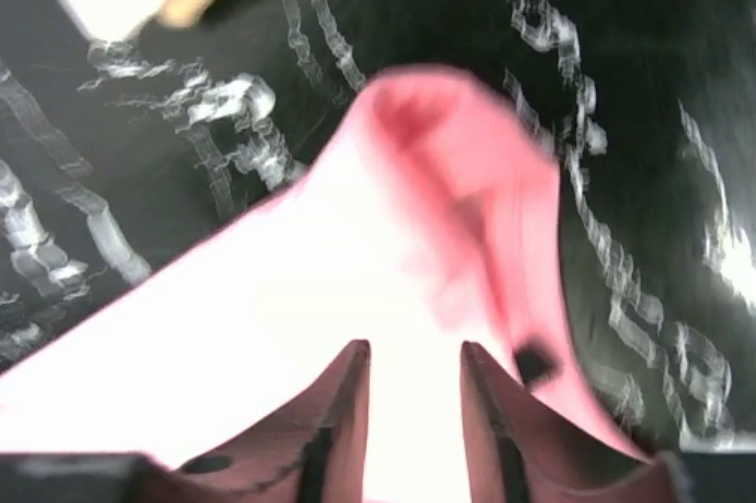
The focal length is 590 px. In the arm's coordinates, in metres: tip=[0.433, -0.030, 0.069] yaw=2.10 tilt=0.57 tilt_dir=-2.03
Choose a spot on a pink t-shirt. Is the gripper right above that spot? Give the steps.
Pink t-shirt: pixel (412, 246)
Spot straight below the gripper: (459, 291)
Error right in the picture ≈ -0.014 m
Error up in the picture ≈ 0.015 m
Picture right, in the arm's axes = (cos(yaw), sin(yaw)) = (cos(2.10), sin(2.10)) = (-0.505, 0.863)
Picture up, in the arm's axes = (-sin(yaw), cos(yaw)) = (-0.863, -0.505)
Move = error right · picture right + error up · picture up = -0.014 · (-0.505, 0.863) + 0.015 · (-0.863, -0.505) = (-0.006, -0.020) m
Goal = tip + move = (0.433, -0.030) + (-0.006, -0.020) = (0.427, -0.050) m
Length of the move = √((-0.006)² + (-0.020)²) = 0.021 m
Lined up (within 0.02 m)? 0.021 ≥ 0.02, so no
